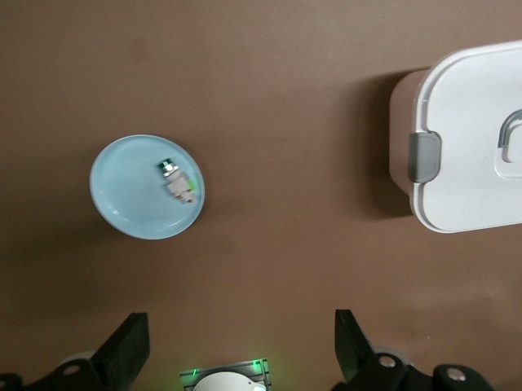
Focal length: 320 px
Input: Would shifting the gripper slightly rightward, as seen by the camera, bring it nearer to the lid at (468, 105)?
Output: yes
Input: The lid at (468, 105) would vanish from the frame earliest under a pan in which direction, right or left?
Output: left
